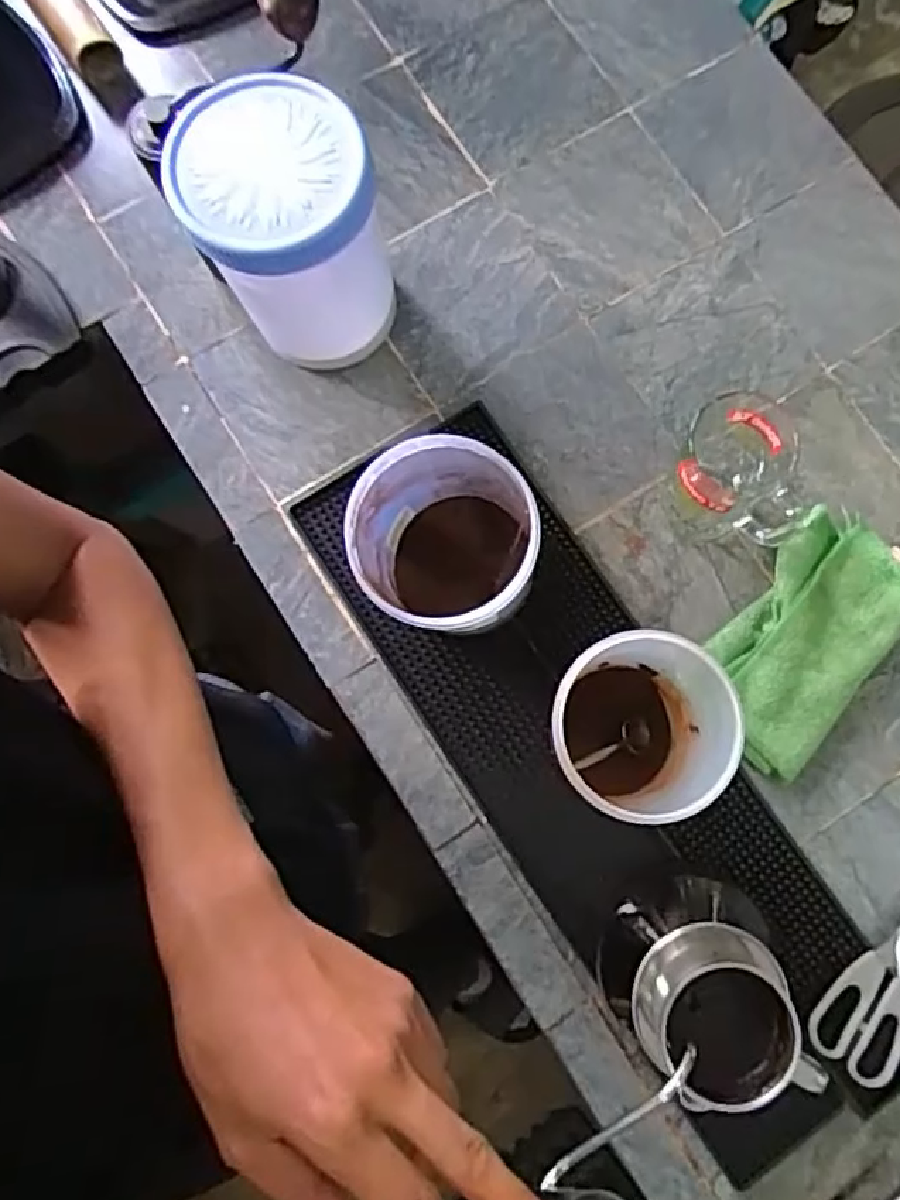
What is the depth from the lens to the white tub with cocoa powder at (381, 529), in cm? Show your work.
Edge pixels: (444, 433), (444, 634)
Actual span across the view ~ 13.8 cm
Apparent span = 634 - 433 = 201 px
Focal length ~ 800 px
Depth = focal length * actual span / apparent span = 800 * 13.8 / 201 = 54.9 cm
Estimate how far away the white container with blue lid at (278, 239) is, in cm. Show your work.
Edge pixels: (291, 72), (291, 362)
Actual span across the view ~ 21.0 cm
Apparent span = 362 - 72 = 290 px
Depth = focal length * actual span / apparent span = 800 * 21.0 / 290 = 57.9 cm
